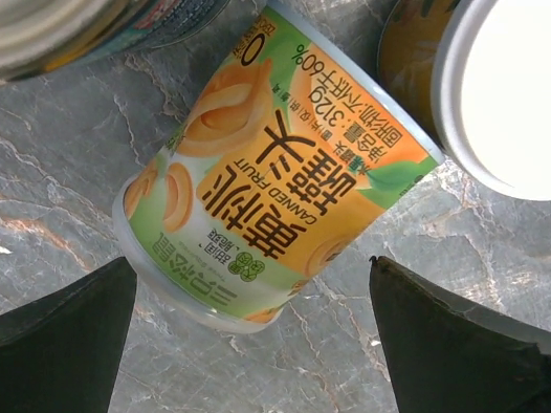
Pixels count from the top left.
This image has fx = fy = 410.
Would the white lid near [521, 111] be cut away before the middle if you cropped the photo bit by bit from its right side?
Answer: Yes.
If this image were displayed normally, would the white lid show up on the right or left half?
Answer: Right.
